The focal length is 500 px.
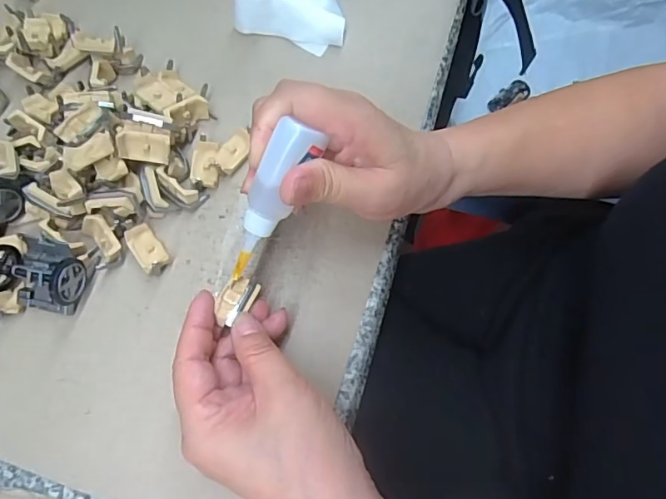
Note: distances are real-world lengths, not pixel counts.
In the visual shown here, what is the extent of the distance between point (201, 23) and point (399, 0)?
154 millimetres

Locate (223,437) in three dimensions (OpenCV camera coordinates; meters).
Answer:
(-0.049, 0.084, 0.222)

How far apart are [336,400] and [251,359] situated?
66 millimetres

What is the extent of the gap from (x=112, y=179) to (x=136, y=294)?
73 mm

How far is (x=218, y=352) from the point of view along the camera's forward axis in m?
0.274

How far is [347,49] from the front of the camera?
0.370m

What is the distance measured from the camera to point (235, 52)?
1.212 feet

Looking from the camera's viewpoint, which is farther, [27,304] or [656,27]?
[656,27]

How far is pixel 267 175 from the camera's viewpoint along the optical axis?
240 mm

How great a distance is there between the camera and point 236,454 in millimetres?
219

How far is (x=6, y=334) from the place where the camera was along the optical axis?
0.302 m

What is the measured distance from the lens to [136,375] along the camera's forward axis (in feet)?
0.961

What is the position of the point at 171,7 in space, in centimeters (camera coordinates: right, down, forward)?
(-12.5, -18.9, 38.8)

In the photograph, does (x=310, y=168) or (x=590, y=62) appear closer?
(x=310, y=168)

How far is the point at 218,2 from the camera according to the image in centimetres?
38.6

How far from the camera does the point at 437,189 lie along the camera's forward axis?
0.914 ft

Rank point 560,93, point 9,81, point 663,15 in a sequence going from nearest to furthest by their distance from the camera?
point 560,93 → point 9,81 → point 663,15

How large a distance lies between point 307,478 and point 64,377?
167 mm

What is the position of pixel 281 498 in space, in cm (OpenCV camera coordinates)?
(-2.2, 10.9, 21.8)

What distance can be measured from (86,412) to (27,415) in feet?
0.113

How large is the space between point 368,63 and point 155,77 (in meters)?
0.151

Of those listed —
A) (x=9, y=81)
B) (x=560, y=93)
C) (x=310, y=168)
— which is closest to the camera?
(x=310, y=168)

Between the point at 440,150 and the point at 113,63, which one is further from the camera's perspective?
the point at 113,63
